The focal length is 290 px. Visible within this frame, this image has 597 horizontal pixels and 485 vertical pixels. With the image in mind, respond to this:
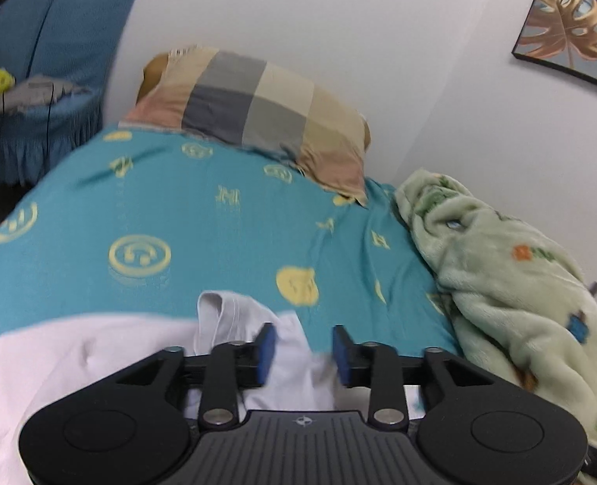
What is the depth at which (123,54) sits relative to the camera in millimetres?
766

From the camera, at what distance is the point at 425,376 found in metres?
0.081

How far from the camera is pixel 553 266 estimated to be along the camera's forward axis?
306 millimetres

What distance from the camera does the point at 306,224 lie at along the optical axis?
51.2 centimetres

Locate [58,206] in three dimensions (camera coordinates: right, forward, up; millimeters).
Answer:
(-323, 291, 56)

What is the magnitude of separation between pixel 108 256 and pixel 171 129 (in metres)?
0.481

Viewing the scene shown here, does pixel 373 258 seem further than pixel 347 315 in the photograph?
Yes

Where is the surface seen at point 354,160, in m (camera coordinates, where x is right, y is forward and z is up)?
(0.169, 0.849, 0.250)

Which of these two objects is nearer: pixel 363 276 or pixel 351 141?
pixel 363 276

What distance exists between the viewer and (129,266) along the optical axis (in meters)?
0.278

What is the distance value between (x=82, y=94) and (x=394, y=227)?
3.495 ft

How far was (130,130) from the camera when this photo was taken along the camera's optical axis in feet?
1.841

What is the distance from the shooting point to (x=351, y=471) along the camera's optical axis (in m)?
0.041

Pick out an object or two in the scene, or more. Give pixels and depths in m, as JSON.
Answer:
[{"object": "bed", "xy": [224, 232], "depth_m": 0.397}, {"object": "pillow", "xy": [255, 103], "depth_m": 0.742}]

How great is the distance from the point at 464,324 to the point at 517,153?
67.8cm

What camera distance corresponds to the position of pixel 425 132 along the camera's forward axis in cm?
115.7

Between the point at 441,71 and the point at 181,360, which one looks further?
the point at 441,71

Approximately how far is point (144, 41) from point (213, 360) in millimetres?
1155
